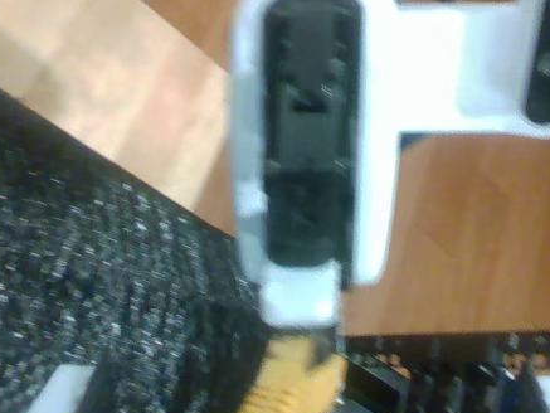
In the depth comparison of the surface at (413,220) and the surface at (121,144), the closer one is the surface at (121,144).
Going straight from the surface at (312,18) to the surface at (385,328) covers 1410 mm.
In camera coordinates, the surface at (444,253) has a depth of 1745 mm.
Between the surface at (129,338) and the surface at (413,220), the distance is 1208 mm.
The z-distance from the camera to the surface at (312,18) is 237 mm.
